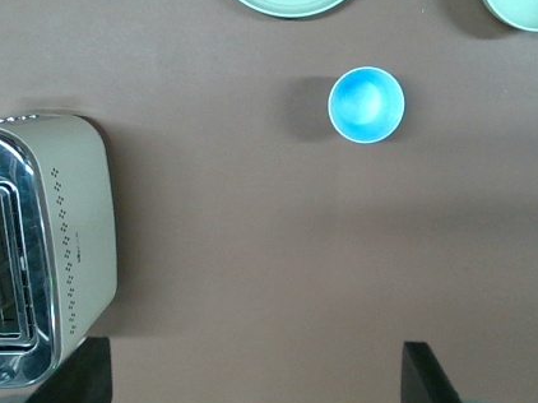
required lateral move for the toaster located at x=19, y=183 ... Left
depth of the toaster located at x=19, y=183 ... 42.4 cm
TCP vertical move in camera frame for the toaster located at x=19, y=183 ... Up
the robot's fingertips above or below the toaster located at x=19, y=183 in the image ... Below
